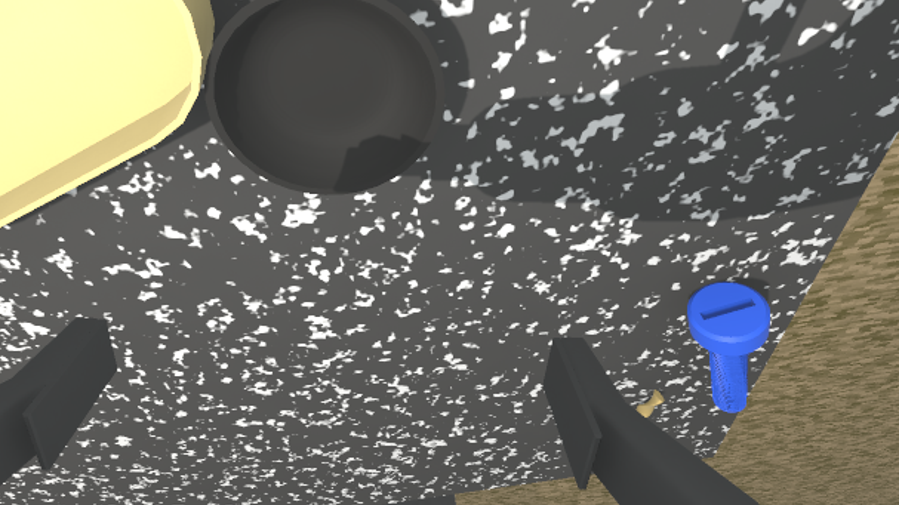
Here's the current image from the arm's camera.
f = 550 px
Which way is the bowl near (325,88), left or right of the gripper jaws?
left

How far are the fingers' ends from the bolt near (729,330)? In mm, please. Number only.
251

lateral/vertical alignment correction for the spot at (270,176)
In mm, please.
left: 33 and up: 4

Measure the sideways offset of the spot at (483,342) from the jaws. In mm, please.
right: 68

